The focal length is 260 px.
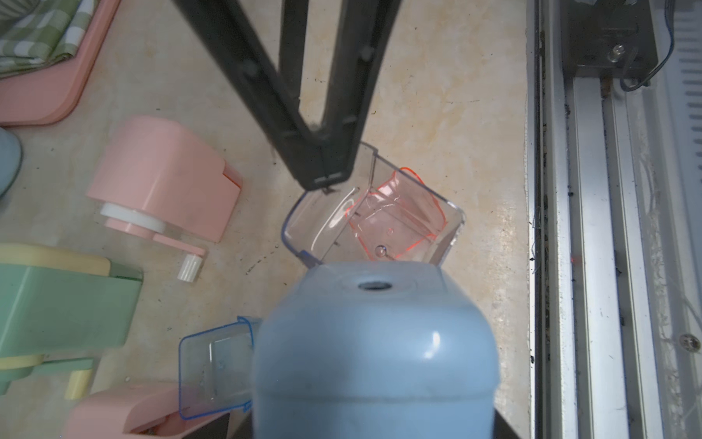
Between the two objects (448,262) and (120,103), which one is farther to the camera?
(120,103)

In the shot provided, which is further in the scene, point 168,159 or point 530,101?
point 530,101

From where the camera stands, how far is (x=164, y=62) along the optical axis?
1.037 feet

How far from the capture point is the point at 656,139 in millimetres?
201

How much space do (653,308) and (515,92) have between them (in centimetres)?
18.9

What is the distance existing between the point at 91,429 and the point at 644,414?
32.3 centimetres

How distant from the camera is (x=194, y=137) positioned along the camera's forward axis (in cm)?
19.1

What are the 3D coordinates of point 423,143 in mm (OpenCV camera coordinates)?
(66, -62, 232)

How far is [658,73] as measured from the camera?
0.716ft

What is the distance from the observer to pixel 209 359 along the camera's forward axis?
19.8 cm

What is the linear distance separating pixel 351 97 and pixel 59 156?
382mm

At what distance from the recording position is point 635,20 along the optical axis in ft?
0.741

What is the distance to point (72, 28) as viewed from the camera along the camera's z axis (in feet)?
1.094

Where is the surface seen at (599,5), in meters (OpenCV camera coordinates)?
(0.227, -0.183, 0.235)

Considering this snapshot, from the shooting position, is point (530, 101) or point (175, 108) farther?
point (175, 108)

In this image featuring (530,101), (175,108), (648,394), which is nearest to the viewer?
(648,394)

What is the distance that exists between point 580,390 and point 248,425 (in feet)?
0.671

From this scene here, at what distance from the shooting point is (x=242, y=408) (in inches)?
3.13

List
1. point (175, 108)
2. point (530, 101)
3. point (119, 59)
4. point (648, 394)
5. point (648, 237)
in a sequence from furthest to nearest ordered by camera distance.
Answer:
point (119, 59) > point (175, 108) > point (530, 101) > point (648, 237) > point (648, 394)

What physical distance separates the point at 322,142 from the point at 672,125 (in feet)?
1.006

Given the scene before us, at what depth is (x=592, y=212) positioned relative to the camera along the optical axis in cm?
19.2

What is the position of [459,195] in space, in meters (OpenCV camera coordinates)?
(0.090, -0.018, 0.211)

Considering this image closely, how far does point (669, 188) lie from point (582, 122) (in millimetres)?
77
